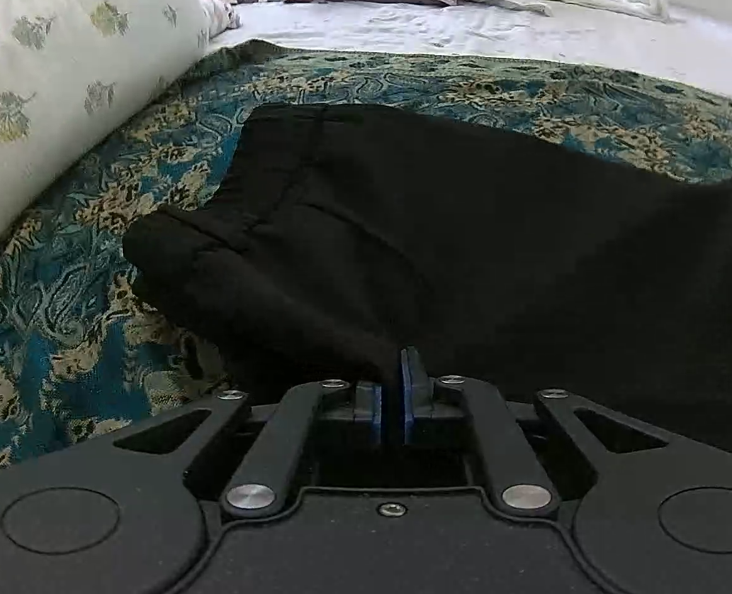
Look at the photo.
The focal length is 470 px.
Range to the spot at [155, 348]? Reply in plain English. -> The spot at [155, 348] lies at roughly 19.4 cm from the camera.
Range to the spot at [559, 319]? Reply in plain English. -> The spot at [559, 319] lies at roughly 17.4 cm from the camera.
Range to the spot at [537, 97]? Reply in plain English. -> The spot at [537, 97] lies at roughly 39.3 cm from the camera.
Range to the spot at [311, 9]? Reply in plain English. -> The spot at [311, 9] lies at roughly 86.4 cm from the camera.
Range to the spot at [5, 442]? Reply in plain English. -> The spot at [5, 442] lies at roughly 15.6 cm from the camera.
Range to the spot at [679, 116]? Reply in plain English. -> The spot at [679, 116] lies at roughly 36.2 cm from the camera.
